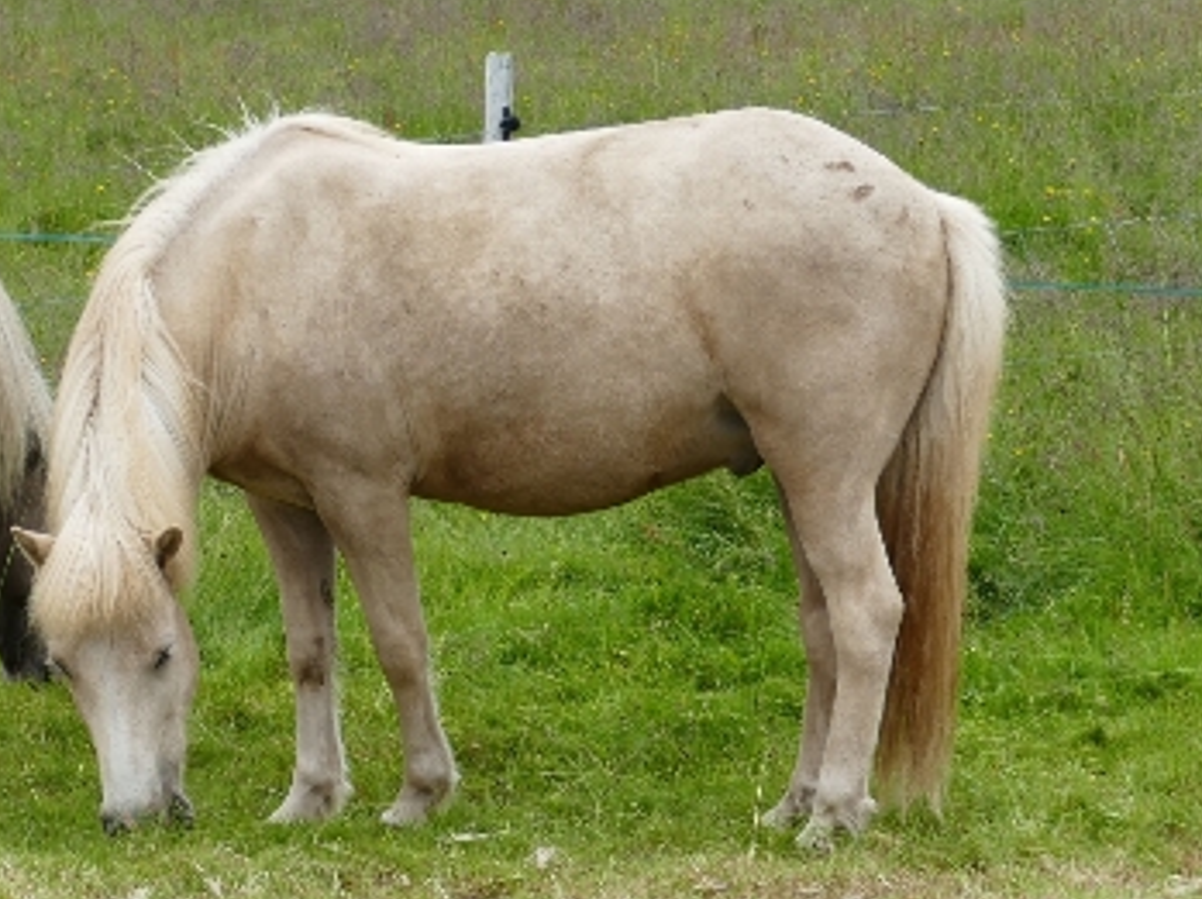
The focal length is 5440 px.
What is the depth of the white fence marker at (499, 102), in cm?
1978.1
